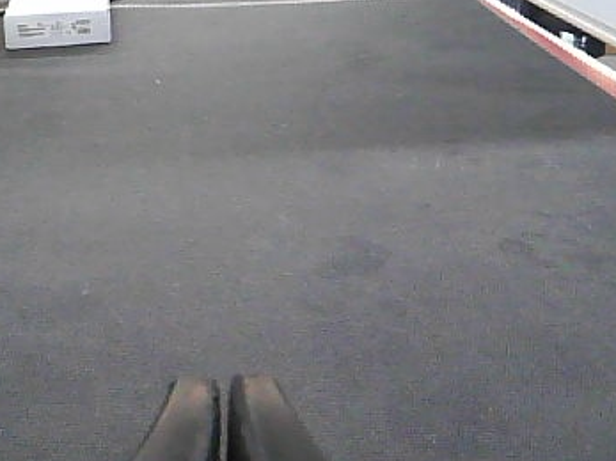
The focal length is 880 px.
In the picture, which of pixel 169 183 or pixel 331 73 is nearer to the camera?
pixel 169 183

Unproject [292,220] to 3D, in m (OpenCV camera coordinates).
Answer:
(-0.012, -0.007, 0.630)

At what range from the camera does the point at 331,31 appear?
121.0 cm

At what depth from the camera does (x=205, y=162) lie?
2.448 feet

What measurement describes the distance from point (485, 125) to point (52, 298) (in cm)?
45.6

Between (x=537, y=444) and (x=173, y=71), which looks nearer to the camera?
(x=537, y=444)

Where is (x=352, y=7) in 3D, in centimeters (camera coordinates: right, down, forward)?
(6.7, -34.1, 136.1)

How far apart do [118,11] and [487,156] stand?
2.745 ft

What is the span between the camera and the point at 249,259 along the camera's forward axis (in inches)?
22.64

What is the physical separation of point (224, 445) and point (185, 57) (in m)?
1.019

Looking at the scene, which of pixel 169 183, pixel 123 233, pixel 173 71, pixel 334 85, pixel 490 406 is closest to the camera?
pixel 490 406

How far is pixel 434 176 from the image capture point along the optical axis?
0.706 metres

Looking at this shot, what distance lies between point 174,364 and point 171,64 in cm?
66.5

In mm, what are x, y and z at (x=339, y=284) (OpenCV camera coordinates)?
(19, 33, 545)

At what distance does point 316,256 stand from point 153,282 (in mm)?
109

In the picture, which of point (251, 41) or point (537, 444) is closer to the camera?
point (537, 444)

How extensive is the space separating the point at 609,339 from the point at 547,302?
0.045 metres

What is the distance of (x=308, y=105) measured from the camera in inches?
35.28

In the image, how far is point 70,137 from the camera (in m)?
0.810

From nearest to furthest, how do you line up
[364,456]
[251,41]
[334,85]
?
[364,456] < [334,85] < [251,41]

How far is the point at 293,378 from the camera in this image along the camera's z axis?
0.454 meters

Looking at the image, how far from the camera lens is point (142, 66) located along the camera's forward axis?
3.463 ft

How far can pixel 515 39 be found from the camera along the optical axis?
1130mm
